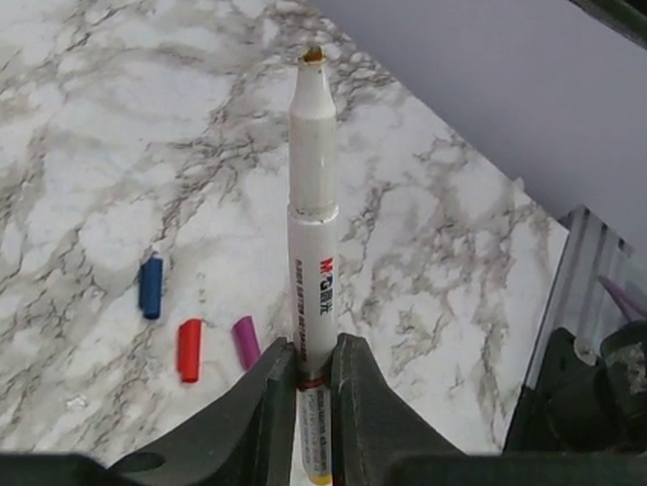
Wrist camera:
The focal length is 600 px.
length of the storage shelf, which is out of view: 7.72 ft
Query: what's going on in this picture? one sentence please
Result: a white marker is pinched between two dark gripper fingers, with small blue, red and magenta pieces lying on the marbled surface behind it.
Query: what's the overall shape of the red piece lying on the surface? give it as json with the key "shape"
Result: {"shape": "cylinder"}
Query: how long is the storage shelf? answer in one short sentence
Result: the storage shelf is 7.72 ft long.
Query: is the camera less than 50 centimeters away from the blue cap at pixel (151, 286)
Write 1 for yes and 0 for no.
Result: 1
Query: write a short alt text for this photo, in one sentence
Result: a dark gripper holds a white marker upright over a marble-patterned surface with three small colored pieces on it.
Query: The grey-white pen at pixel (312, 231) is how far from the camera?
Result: 11.3 centimeters
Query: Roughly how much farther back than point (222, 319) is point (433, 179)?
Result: 20.2 centimeters
